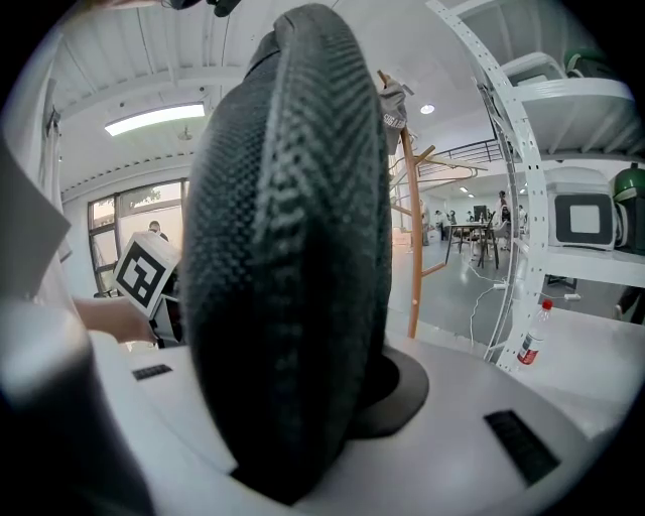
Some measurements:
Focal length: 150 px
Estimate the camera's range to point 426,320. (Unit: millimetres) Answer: 1095mm
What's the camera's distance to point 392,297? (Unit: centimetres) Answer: 163.8cm
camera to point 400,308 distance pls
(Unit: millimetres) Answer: 1371mm
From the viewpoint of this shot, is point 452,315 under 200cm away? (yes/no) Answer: Yes
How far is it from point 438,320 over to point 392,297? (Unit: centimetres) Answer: 62.0cm
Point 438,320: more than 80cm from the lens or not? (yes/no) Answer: Yes
